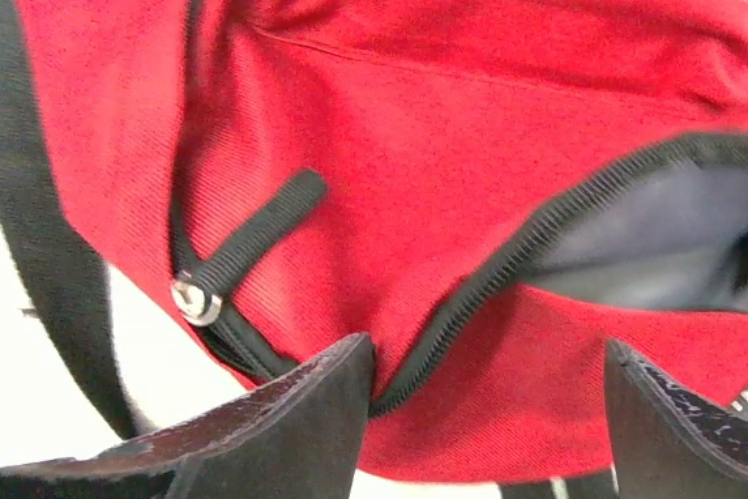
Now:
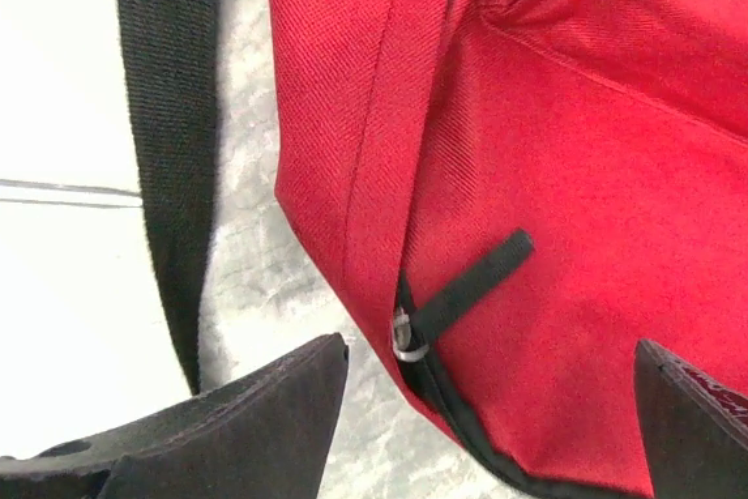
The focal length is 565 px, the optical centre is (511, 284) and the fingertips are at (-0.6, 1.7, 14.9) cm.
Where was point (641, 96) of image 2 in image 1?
[453, 71]
